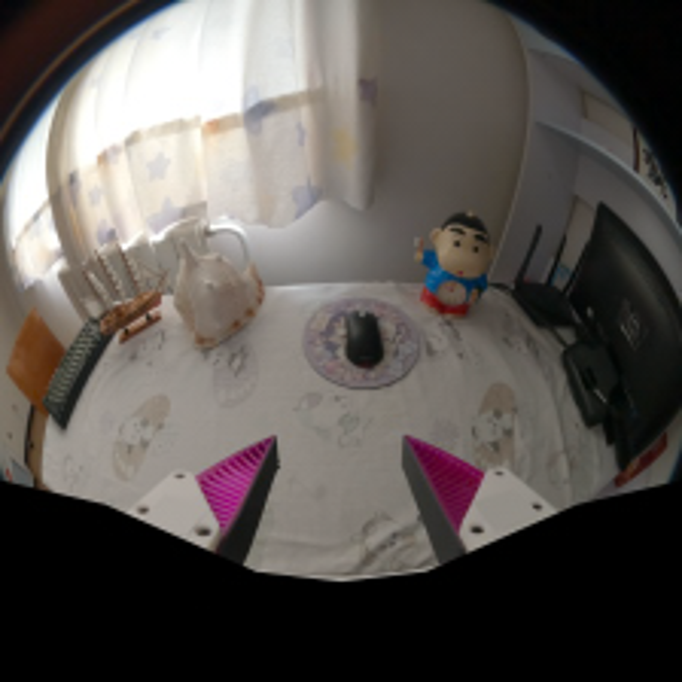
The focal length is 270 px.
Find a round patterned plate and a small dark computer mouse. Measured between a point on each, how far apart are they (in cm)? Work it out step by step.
Round patterned plate: pixel (324, 333), depth ≈ 51.7 cm
Small dark computer mouse: pixel (363, 342), depth ≈ 46.9 cm
Difference across the image ≈ 7.5 cm
Depth difference = 51.7 - 46.9 = 4.8 cm
Straight-line distance = √(difference across the image² + depth difference²) = √(7.5² + 4.8²) = 8.9 cm
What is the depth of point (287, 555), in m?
0.263
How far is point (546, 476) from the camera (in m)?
0.316
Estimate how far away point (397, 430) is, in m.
0.395
